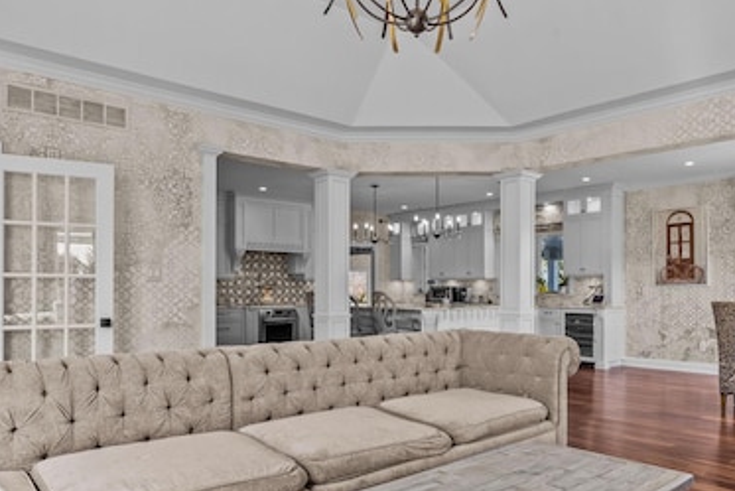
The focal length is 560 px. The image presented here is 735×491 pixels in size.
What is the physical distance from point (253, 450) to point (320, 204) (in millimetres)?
3650

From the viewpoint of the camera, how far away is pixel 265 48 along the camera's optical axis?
4.55 m

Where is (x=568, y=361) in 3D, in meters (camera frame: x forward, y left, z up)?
(3.31, -1.26, -0.73)

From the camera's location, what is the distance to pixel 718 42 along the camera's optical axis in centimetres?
376

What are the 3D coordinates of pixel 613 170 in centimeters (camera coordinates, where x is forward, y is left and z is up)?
(720, -328, 98)

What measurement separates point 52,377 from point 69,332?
1882 millimetres

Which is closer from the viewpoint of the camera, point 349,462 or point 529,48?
point 349,462

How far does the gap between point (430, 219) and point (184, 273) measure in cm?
621

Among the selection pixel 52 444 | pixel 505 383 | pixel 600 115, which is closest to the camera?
pixel 52 444

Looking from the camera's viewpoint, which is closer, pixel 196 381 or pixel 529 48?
pixel 196 381

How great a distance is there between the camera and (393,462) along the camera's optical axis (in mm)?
2508

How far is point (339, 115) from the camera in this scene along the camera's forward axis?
542 centimetres

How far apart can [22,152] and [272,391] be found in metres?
2.63

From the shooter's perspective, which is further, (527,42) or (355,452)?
(527,42)

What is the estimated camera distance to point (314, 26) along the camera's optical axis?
14.8ft

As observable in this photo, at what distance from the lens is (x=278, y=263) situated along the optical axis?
398 inches

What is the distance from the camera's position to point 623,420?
463 cm

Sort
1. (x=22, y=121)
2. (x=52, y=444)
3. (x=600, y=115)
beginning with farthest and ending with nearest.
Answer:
(x=600, y=115), (x=22, y=121), (x=52, y=444)

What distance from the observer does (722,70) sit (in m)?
3.96

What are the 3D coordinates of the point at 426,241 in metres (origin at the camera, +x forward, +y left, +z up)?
(10.70, -1.18, 0.04)

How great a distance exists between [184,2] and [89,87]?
1.00 m

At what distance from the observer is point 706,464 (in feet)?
11.1

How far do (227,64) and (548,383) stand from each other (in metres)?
3.37
